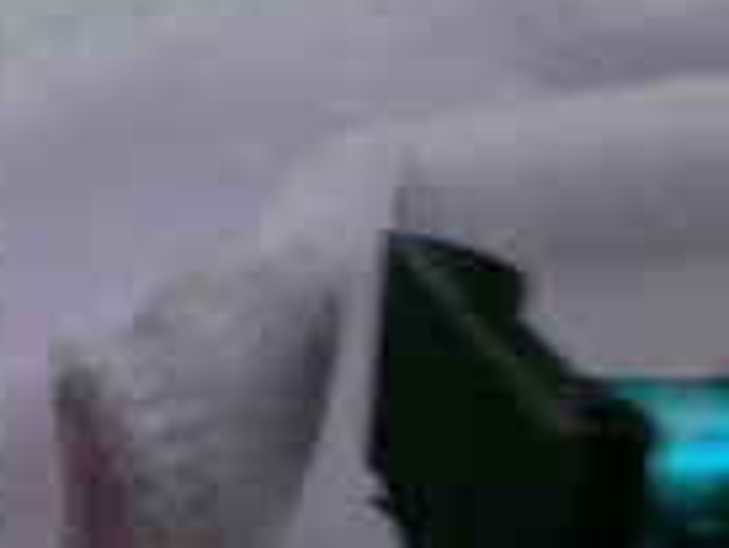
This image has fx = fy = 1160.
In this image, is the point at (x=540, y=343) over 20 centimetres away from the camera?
No

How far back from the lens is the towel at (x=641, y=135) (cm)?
19.0 centimetres

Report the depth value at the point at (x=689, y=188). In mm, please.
196 millimetres

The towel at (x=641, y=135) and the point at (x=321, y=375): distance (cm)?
9.3 centimetres

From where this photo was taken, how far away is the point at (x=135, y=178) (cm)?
18.8 centimetres

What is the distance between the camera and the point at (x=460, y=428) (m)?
0.094 metres

